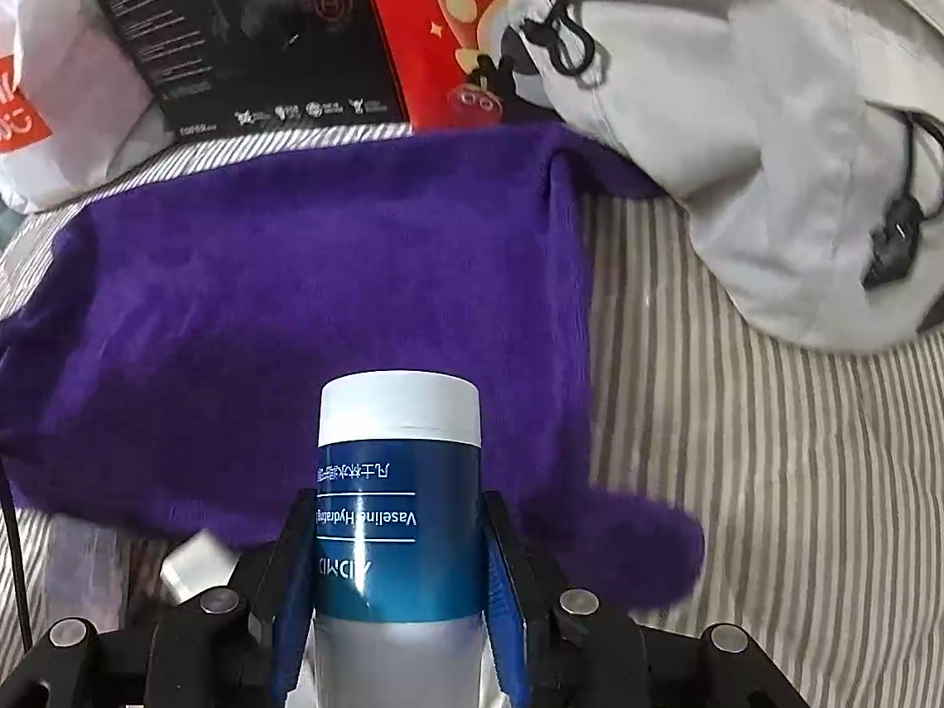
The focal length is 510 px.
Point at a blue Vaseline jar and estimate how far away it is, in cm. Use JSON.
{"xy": [400, 545], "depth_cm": 9.2}
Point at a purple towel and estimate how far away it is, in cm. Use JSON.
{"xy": [161, 373], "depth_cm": 25.4}
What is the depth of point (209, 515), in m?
0.17
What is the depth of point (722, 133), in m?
0.14
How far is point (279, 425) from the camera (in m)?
0.22
